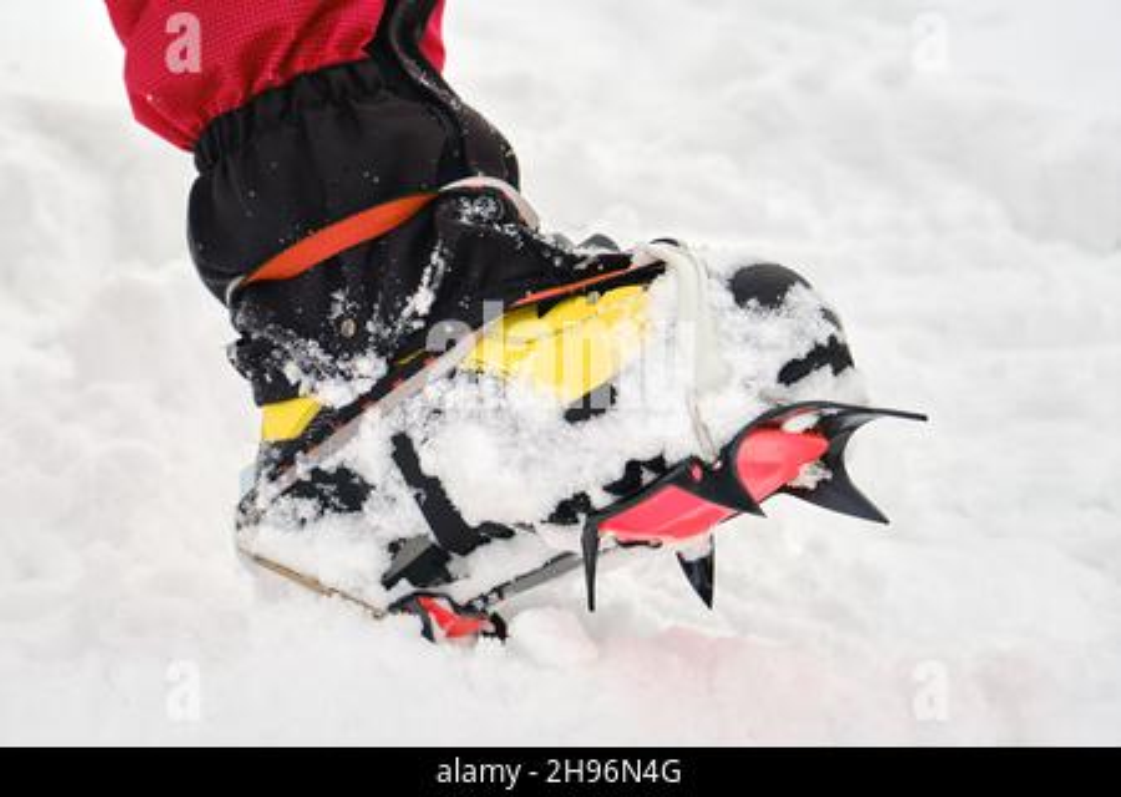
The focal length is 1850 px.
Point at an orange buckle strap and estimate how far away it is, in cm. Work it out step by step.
Position in the image: (340, 237)
Edge pixels: (240, 285), (437, 195)
Apparent span = sqrt((437 - 240)^2 + (285 - 195)^2) = 217 px
Real span ≈ 10.9 cm
Distance = focal length * real span / apparent span = 1850 * 10.9 / 217 = 92.9 cm
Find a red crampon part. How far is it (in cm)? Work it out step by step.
Position in the image: (741, 486)
Edge pixels: (584, 556), (925, 417)
Apparent span = sqrt((925 - 584)^2 + (556 - 417)^2) = 368 px
Real span ≈ 17.2 cm
Distance = focal length * real span / apparent span = 1850 * 17.2 / 368 = 86.5 cm
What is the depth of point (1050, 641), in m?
0.904
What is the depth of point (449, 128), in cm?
93.5
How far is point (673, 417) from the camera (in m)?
0.863
